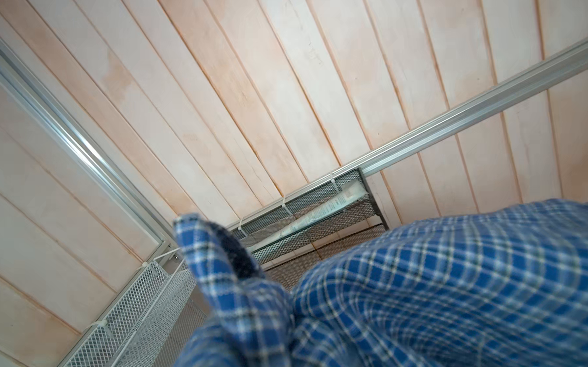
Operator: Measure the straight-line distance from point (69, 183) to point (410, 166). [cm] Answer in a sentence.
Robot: The distance of point (69, 183) from point (410, 166) is about 66 centimeters.
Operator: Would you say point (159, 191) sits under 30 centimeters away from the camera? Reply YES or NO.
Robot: NO
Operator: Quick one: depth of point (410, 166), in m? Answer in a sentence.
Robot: Point (410, 166) sits 0.44 meters from the camera.
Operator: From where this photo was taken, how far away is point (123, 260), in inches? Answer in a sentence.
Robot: Looking through the camera, point (123, 260) is about 17 inches away.
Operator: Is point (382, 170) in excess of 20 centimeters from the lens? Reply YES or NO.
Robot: YES
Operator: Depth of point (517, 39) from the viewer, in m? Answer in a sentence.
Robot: The camera is separated from point (517, 39) by 0.34 meters.
